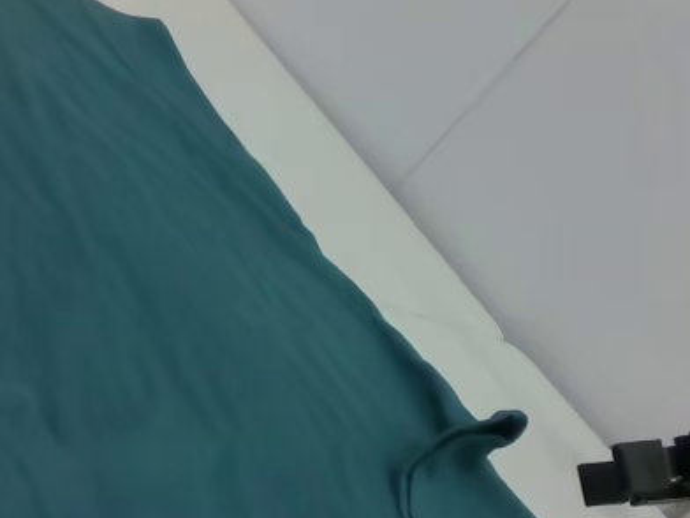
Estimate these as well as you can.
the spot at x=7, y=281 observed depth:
0.393 metres
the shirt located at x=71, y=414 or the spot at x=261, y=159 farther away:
the spot at x=261, y=159
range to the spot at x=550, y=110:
0.931 metres
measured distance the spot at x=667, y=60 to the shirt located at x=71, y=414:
0.660 metres
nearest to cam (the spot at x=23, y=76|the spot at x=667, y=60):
the spot at x=23, y=76
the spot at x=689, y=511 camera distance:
0.836 metres
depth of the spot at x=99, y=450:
0.350 metres
